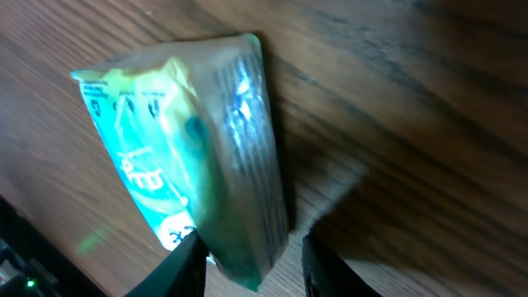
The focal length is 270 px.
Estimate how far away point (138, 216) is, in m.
0.163
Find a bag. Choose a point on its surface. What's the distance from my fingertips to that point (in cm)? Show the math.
Where the fingertips would meet: at (261, 245), depth ≈ 9.5 cm
Bag: at (175, 96), depth ≈ 5.6 cm
Forward = object depth - fingertip depth = 5.6 - 9.5 = -3.9 cm
Right of the fingertips ≈ -1.8 cm
Down from the fingertips ≈ -4.6 cm
Distance = √(forward² + right² + down²) = √((-3.9)² + (-1.8)² + (-4.6)²) = 6.3 cm
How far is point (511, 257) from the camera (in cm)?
6.4
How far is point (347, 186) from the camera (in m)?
0.078
